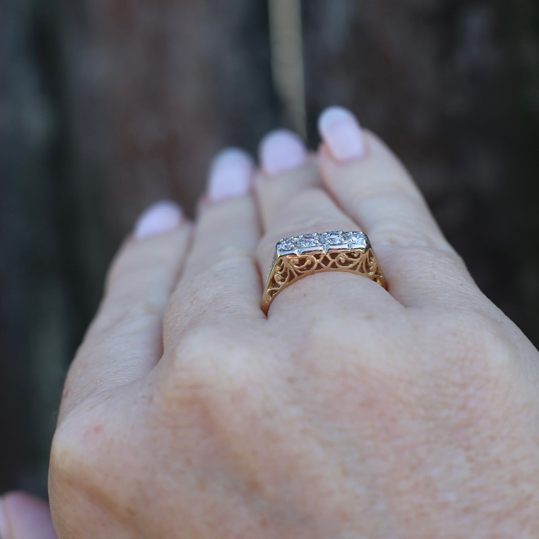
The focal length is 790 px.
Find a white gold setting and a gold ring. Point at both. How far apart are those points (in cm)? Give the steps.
White gold setting: pixel (323, 243), depth ≈ 13.2 cm
Gold ring: pixel (320, 260), depth ≈ 13.1 cm
Gap across the image ≈ 0.3 cm
Depth gap = 13.2 - 13.1 = 0.1 cm
Total distance = √(gap across the image² + depth gap²) = √(0.3² + 0.1²) = 0.3 cm
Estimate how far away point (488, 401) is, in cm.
11.7
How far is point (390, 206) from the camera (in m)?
0.157
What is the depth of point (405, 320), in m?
0.120
